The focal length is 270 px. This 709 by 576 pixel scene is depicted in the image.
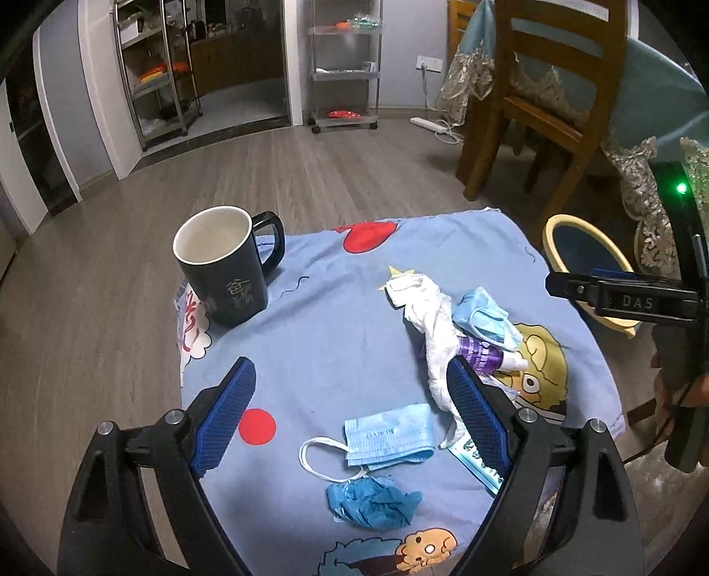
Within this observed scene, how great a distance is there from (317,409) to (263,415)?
0.053m

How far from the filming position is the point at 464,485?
7.48 inches

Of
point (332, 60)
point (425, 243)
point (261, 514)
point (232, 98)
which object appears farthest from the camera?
point (232, 98)

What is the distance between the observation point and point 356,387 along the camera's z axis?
256mm

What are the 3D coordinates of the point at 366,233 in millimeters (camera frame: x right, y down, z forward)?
(21, -79, 373)

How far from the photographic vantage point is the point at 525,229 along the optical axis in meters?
0.793

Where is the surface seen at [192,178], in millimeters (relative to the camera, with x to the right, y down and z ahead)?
(-703, -492, 981)

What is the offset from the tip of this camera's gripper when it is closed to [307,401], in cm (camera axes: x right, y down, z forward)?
(-4.2, 7.1, 11.3)

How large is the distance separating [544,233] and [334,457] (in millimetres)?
451

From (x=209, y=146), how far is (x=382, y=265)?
139.8cm

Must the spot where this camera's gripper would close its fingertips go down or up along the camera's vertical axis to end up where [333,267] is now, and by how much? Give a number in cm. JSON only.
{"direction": "up", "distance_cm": 6.3}

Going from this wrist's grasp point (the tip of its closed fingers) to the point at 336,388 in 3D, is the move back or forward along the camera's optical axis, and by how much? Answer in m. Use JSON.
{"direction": "forward", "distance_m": 0.123}

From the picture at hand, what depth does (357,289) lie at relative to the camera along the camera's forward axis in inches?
12.80

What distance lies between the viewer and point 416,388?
0.257 m

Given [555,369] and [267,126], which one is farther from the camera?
[267,126]

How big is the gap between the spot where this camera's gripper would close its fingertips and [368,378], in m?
0.143

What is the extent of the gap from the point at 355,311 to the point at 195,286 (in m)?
0.174

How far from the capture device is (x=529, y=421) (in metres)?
0.063

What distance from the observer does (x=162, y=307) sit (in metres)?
0.582

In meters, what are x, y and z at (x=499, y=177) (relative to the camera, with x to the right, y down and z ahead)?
(0.652, -0.494, 1.002)

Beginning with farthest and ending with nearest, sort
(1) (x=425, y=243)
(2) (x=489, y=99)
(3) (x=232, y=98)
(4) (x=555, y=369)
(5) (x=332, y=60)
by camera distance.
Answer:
1. (3) (x=232, y=98)
2. (5) (x=332, y=60)
3. (2) (x=489, y=99)
4. (1) (x=425, y=243)
5. (4) (x=555, y=369)

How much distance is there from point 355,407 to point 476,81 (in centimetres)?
94.2

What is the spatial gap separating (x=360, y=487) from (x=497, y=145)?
38.50 inches

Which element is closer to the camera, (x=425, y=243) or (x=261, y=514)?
(x=261, y=514)

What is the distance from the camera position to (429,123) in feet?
4.244

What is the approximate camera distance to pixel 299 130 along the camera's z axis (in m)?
1.256

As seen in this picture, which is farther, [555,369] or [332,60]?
[332,60]
